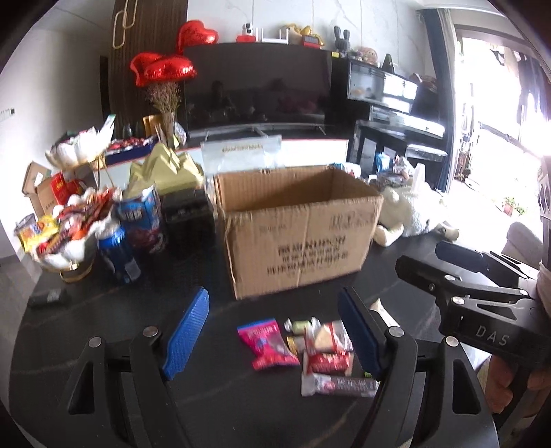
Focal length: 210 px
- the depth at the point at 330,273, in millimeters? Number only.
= 343
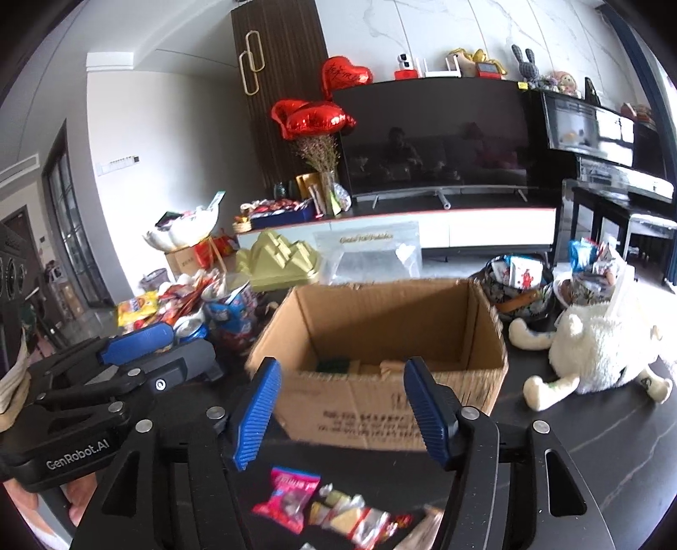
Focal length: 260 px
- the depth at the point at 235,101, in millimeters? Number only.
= 2786
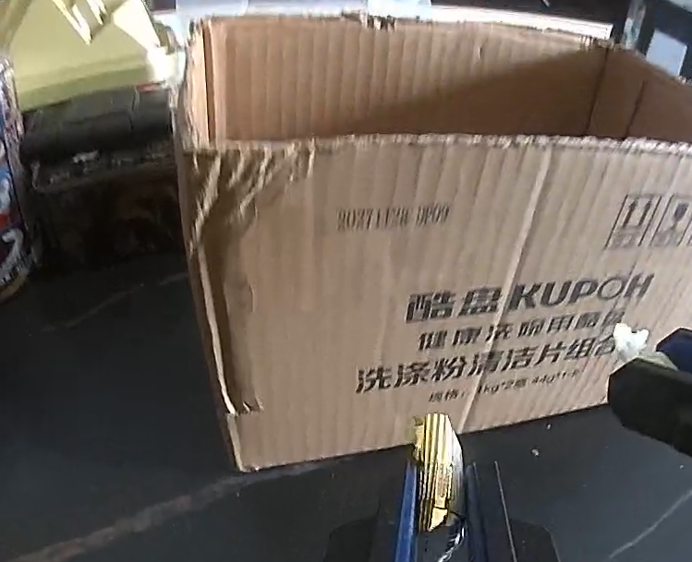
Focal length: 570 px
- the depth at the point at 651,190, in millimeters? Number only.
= 173
